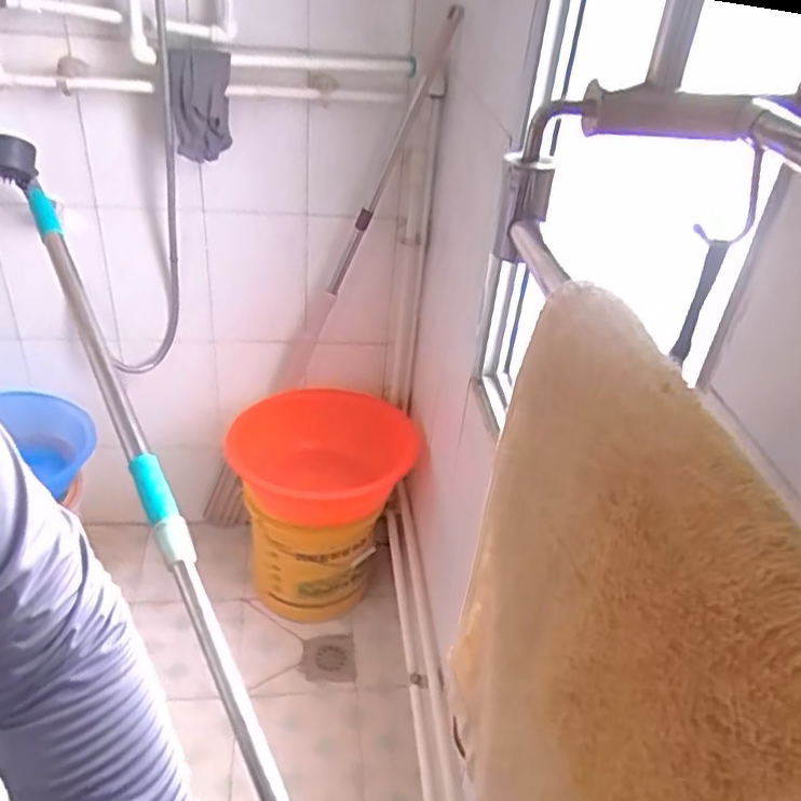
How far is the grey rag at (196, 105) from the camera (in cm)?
111.5
